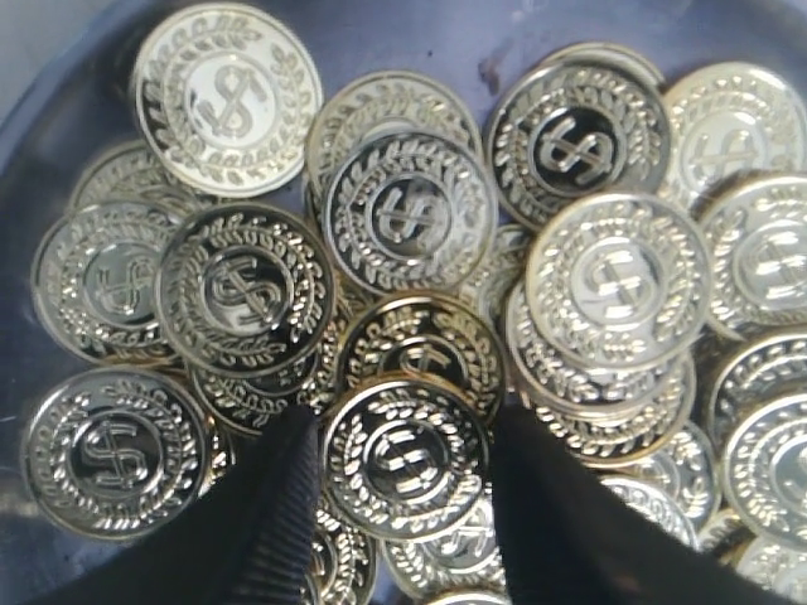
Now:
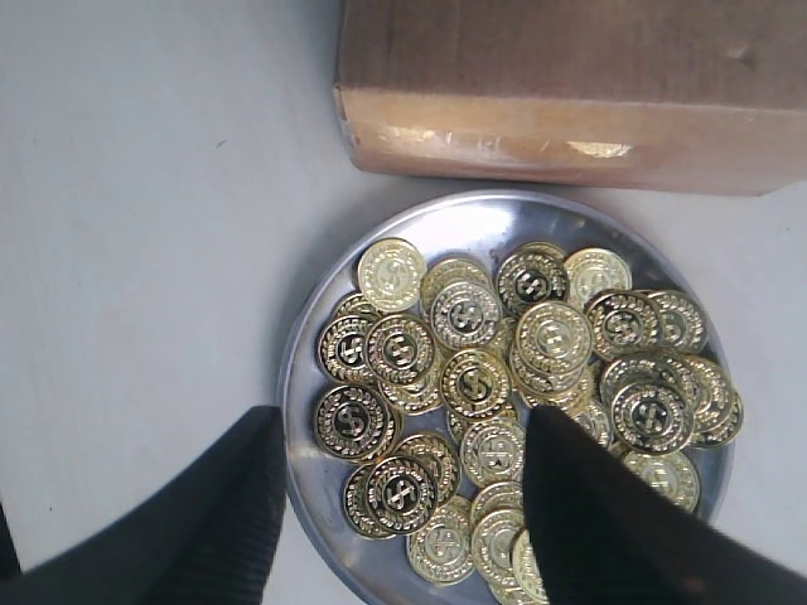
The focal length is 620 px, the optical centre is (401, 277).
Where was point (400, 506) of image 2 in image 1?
out of view
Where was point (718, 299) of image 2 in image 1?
out of view
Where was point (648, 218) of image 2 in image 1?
out of view
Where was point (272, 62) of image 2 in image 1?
out of view
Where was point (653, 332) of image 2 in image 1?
out of view
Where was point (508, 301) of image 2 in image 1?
[515, 187]
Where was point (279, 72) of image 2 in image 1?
out of view
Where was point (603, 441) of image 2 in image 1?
[694, 511]
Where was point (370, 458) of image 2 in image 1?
hidden
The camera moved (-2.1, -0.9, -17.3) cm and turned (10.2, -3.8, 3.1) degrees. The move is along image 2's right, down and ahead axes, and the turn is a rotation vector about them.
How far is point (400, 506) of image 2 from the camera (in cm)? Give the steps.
In image 1: out of view, so can't triangulate
Depth by eye ~ 28.4 cm
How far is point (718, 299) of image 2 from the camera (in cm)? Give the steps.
In image 1: out of view, so can't triangulate
Depth by eye ~ 29.8 cm
